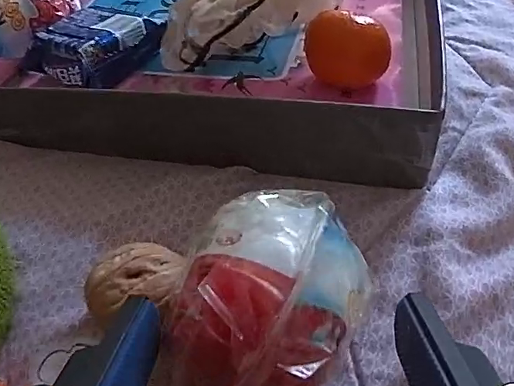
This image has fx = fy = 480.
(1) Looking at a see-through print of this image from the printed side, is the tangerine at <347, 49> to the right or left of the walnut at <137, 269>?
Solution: right
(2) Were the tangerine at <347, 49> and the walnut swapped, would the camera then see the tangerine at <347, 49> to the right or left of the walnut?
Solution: left
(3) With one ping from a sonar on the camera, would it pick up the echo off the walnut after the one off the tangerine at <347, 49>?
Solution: no
